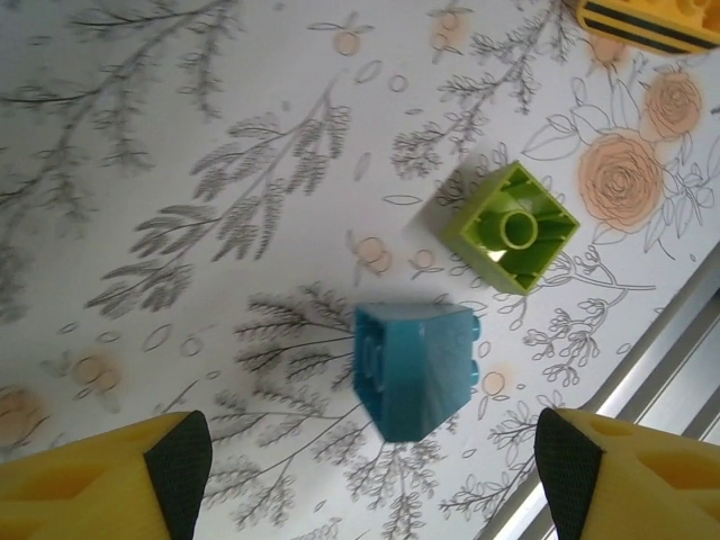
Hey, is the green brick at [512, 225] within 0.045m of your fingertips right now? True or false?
false
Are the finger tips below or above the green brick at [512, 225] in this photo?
In the photo, the finger tips are below the green brick at [512, 225].
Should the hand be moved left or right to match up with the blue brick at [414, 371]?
Right for the blue brick at [414, 371].
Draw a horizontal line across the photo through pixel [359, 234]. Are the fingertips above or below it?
The fingertips appear below pixel [359, 234] in the photo.
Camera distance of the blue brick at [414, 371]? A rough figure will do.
It's roughly 0.11m from the lens.
